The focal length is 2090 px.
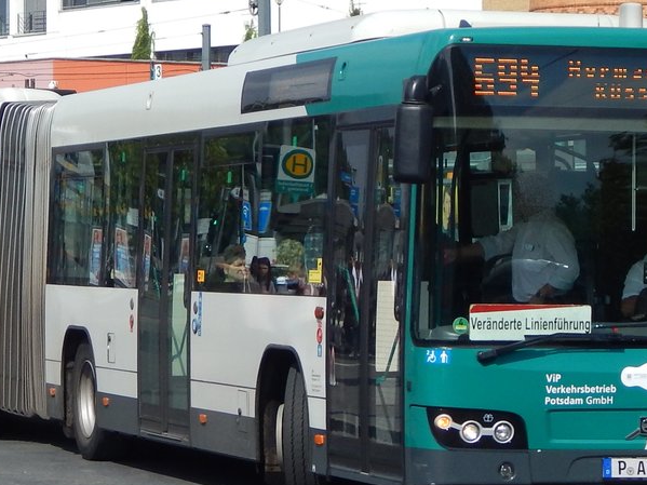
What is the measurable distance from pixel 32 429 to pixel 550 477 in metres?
9.76

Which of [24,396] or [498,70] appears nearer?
[498,70]

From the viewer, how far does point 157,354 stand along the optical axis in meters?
15.2

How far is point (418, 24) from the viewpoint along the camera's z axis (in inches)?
493

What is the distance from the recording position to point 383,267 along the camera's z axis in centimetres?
1179

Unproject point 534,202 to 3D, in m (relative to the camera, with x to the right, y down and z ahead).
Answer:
(1.15, -0.22, 11.46)

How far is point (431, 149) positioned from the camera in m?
11.2

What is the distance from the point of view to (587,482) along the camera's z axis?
37.7 ft

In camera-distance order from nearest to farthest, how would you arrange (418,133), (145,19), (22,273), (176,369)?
(418,133) → (176,369) → (22,273) → (145,19)

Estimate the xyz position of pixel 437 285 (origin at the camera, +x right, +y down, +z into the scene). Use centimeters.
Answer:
(62, 23, 1137)

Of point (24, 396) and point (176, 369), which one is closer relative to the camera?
point (176, 369)

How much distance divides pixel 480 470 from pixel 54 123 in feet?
24.4

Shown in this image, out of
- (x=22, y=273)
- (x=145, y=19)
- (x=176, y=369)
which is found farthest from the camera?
(x=145, y=19)

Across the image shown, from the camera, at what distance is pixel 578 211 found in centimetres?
1152

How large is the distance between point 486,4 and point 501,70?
58682 mm

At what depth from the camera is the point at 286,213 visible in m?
13.2

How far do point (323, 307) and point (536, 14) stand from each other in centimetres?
217

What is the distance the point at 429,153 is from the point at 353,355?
156 centimetres

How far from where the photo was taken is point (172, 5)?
78.4 metres

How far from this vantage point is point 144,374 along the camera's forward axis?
1544 cm

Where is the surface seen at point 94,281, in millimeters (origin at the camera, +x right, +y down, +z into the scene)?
(-1811, 308, 16471)

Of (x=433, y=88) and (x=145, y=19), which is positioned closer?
(x=433, y=88)

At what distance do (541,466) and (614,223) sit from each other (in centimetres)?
139
